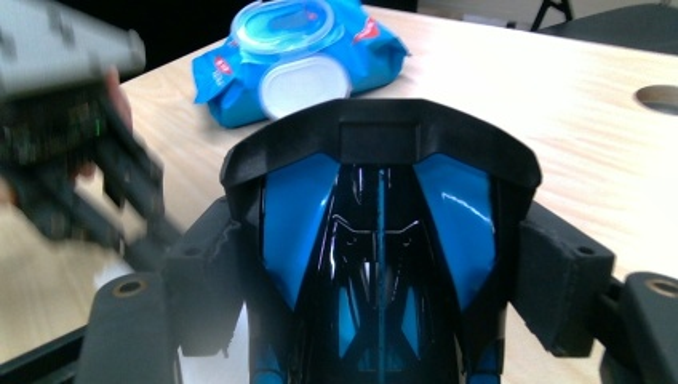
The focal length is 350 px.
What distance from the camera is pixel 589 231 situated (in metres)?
0.211

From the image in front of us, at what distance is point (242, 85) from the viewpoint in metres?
0.327

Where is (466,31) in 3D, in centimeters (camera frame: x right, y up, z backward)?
(16.4, 20.6, -44.3)

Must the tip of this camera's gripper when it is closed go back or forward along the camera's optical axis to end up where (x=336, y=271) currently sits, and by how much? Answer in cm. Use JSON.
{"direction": "back", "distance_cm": 3.5}

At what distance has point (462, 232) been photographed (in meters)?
0.075

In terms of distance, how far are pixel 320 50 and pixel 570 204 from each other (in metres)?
0.248

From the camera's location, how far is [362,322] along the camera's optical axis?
78 mm

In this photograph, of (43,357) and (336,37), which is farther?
(336,37)

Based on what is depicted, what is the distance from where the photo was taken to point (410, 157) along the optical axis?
0.072 meters

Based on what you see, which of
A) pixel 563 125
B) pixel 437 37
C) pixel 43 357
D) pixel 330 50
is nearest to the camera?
pixel 43 357

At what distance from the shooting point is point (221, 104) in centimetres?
34.0

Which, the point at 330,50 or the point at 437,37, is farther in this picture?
the point at 437,37

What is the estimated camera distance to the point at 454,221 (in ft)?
0.243

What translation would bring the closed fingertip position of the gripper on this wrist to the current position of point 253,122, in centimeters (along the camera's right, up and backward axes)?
(-9.6, 7.8, -24.6)

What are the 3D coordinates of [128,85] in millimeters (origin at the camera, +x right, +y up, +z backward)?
(-293, 148, -483)

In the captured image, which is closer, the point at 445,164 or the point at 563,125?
the point at 445,164

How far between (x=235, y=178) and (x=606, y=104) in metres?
0.344

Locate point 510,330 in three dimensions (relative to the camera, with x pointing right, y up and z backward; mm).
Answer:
(88, -71, -177)

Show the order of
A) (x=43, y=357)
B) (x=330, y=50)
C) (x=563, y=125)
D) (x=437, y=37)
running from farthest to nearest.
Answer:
(x=437, y=37)
(x=330, y=50)
(x=563, y=125)
(x=43, y=357)

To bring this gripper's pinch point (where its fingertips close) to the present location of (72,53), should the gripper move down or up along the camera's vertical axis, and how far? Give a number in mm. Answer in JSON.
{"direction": "up", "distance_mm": 68}

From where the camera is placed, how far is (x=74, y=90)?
174 millimetres

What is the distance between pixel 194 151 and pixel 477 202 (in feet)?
1.048

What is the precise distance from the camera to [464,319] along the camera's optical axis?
0.251ft

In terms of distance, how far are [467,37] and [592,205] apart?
28.8 cm

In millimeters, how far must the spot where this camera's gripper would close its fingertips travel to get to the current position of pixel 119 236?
134

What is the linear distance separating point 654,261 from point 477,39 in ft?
1.055

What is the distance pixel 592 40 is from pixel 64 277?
3.484 feet
